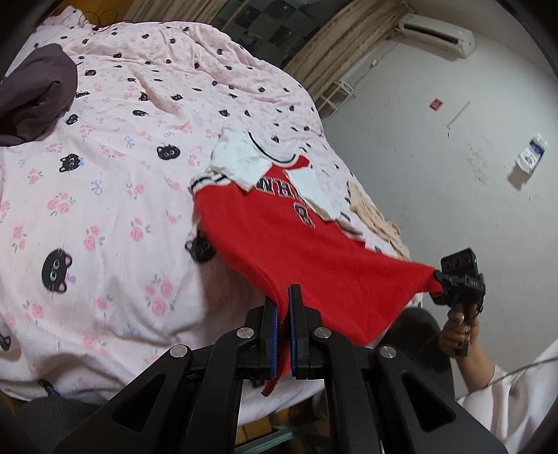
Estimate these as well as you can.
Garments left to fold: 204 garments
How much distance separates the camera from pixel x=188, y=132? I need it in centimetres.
30.1
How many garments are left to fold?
There are 204 garments left to fold.
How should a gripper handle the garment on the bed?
Grasp it gently by its edges and move it slowly so the fabric does not snag or stretch.
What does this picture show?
A red garment with white parts is stretched over a bed with a patterned sheet, with a black gripper in the foreground and a hand holding another black device at the right.
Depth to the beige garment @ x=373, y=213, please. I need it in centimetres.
65.1
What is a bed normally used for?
A bed is normally used for sleeping or resting.
